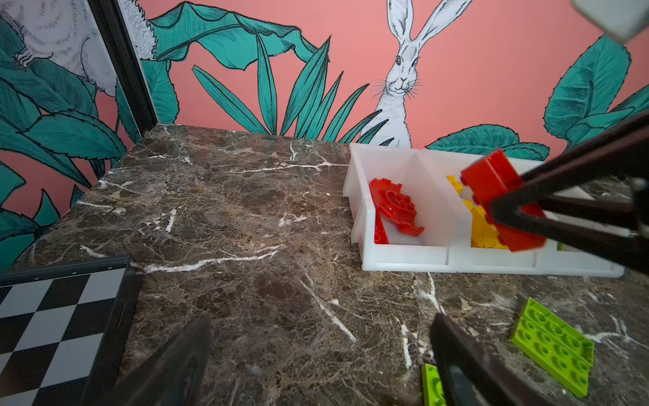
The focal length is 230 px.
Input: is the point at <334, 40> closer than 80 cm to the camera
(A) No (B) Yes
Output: (B)
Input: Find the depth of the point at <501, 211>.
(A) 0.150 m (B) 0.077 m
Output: (A)
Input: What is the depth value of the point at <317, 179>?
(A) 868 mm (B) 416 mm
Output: (B)
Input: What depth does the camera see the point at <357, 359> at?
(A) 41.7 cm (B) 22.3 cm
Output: (B)
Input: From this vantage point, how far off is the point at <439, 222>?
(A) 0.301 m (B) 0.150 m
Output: (A)
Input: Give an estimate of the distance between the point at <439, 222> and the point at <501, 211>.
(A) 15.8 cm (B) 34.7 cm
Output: (A)
